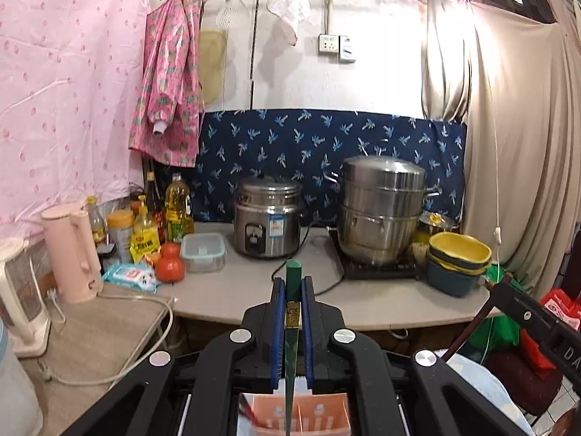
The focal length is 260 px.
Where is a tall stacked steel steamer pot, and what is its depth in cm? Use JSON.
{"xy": [382, 212], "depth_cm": 72.6}
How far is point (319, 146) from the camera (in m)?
1.043
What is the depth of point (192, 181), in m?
1.143
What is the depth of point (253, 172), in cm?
109.9
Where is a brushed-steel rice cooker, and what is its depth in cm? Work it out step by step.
Location: (268, 216)
Edge pixels: (233, 218), (299, 218)
Size in the image = 299 - 233 = 66 px
Physical size ≈ 22.0 cm
Depth = focal length × physical size / size in the image = 260 × 22.0 / 66 = 86.7 cm
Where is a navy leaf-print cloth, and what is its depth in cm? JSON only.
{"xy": [335, 143], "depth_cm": 103.6}
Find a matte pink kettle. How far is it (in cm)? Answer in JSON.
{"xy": [73, 251], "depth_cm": 47.7}
